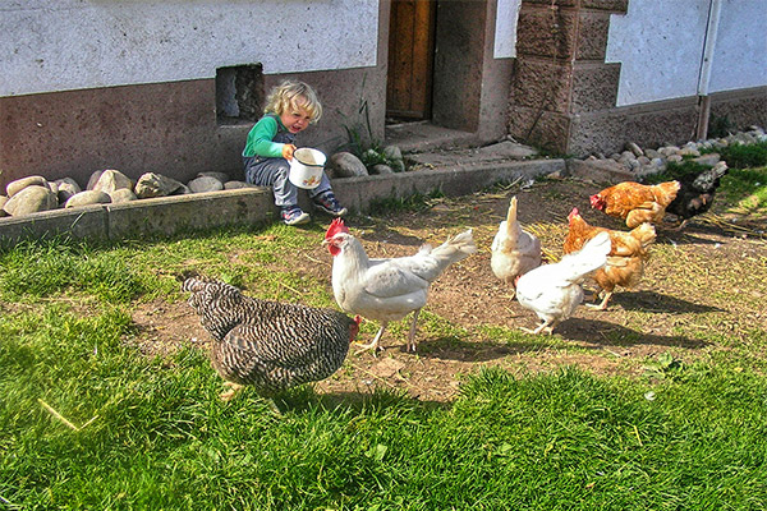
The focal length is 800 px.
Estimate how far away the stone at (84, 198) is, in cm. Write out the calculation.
Edges: (63, 204), (110, 198)
Real span ~ 33.0 cm
Span in pixels = sqrt((110 - 63)**2 + (204 - 198)**2) = 47 px
Depth = focal length * real span / span in pixels = 800 * 33.0 / 47 = 561.7 cm
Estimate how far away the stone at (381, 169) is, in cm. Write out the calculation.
Edges: (371, 170), (393, 170)
Real span ~ 19.5 cm
Span in pixels = 393 - 371 = 22 px
Depth = focal length * real span / span in pixels = 800 * 19.5 / 22 = 709.1 cm
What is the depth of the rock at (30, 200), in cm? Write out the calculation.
Edges: (3, 208), (57, 196)
Real span ~ 37.0 cm
Span in pixels = sqrt((57 - 3)**2 + (208 - 196)**2) = 55 px
Depth = focal length * real span / span in pixels = 800 * 37.0 / 55 = 538.2 cm
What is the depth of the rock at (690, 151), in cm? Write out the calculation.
Edges: (680, 150), (700, 152)
Real span ~ 23.9 cm
Span in pixels = sqrt((700 - 680)**2 + (152 - 150)**2) = 20 px
Depth = focal length * real span / span in pixels = 800 * 23.9 / 20 = 956.0 cm
